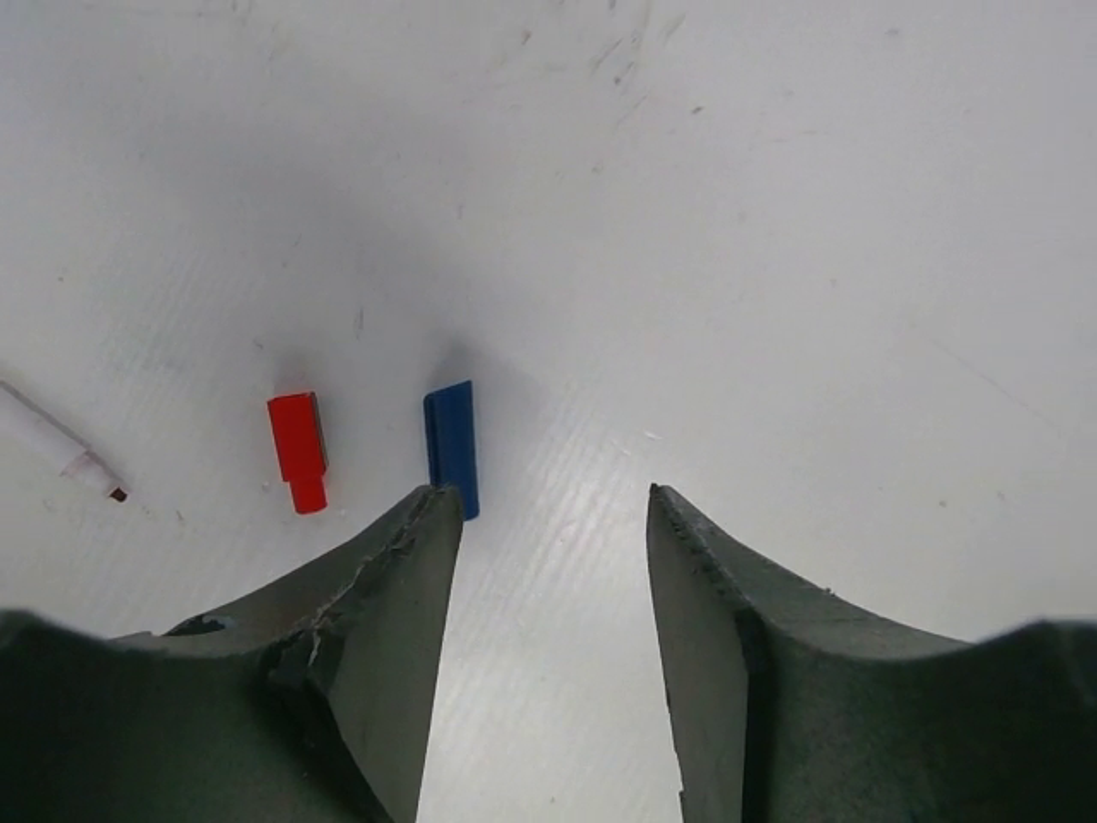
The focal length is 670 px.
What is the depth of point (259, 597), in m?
0.085
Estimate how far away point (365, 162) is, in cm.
19.0
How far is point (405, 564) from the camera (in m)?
0.101
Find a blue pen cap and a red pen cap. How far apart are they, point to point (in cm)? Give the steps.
Blue pen cap: pixel (453, 446), depth ≈ 19.6 cm
Red pen cap: pixel (295, 450), depth ≈ 18.4 cm
Difference in the image plane ≈ 4.2 cm
Depth difference = 19.6 - 18.4 = 1.2 cm
Distance = sqrt(difference in the image plane^2 + depth difference^2) = sqrt(4.2^2 + 1.2^2) = 4.4 cm
